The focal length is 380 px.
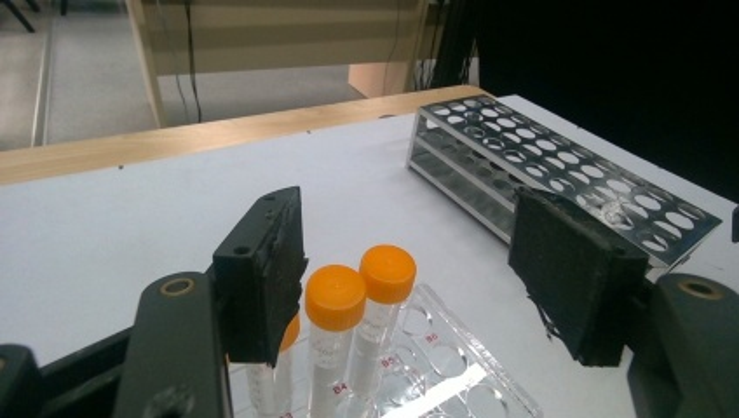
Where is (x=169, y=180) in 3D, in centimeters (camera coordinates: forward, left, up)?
(35.4, 18.7, 2.7)

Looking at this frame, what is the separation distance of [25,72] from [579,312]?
9.584 ft

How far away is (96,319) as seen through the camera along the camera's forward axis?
236mm

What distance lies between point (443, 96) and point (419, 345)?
0.568 metres

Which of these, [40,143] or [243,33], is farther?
[40,143]

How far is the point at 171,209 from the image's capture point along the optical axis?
32.3cm

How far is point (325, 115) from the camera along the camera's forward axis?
1.788 feet

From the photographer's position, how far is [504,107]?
405mm

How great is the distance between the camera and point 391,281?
134 millimetres

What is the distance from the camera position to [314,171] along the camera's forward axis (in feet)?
1.298

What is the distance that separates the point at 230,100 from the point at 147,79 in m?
0.596

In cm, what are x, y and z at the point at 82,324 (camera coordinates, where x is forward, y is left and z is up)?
(23.2, 17.7, -7.1)

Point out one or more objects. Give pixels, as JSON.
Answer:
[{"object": "orange-capped clear plastic tubes", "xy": [337, 342]}]

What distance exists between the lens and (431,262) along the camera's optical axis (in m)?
0.314

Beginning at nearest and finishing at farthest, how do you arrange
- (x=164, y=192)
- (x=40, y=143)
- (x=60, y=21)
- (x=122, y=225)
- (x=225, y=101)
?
(x=122, y=225) < (x=164, y=192) < (x=40, y=143) < (x=225, y=101) < (x=60, y=21)

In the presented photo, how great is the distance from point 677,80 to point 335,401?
46.65 inches

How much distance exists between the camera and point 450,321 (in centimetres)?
18.3

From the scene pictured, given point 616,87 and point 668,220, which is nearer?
point 668,220
